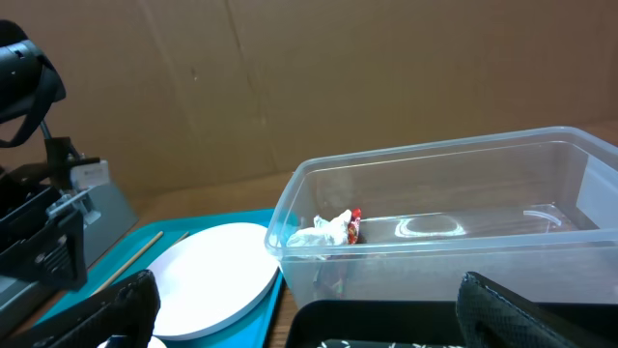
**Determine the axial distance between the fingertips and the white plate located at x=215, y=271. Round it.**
0.24 metres.

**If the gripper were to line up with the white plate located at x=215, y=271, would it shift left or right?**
Left.

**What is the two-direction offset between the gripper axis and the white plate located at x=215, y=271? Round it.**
0.12 metres left, then 0.21 metres down.

